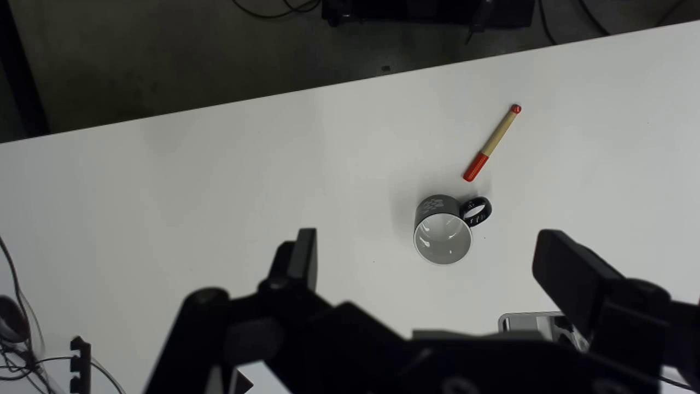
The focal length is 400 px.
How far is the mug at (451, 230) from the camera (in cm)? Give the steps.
Real span ≈ 10.8 cm
Endpoints: (450, 263), (453, 198)
Span in pixels = √((453 − 450)² + (263 − 198)²) = 65 px
Distance from the camera = focal length × real span / span in pixels = 400 × 10.8 / 65 = 66.5 cm
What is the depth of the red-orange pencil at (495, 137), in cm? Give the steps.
Real span ≈ 13.9 cm
Endpoints: (466, 180), (518, 105)
Span in pixels = √((518 − 466)² + (180 − 105)²) = 91 px
Distance from the camera = focal length × real span / span in pixels = 400 × 13.9 / 91 = 61.1 cm
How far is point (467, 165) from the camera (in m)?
0.660
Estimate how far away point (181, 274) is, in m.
0.837
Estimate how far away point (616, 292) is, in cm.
11.5
